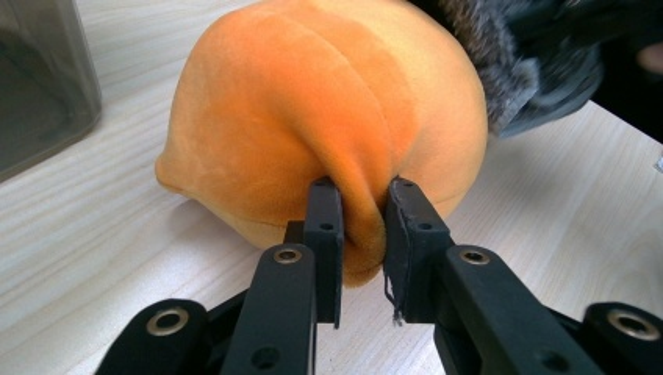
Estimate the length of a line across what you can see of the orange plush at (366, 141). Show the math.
Real span: about 10.7 cm
Edges: (190, 53), (466, 191)
Span in the image = sqrt((466 - 190)^2 + (191 - 53)^2) = 309 px
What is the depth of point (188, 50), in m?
0.24
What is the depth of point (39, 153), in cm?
16.6
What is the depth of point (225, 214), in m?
0.12
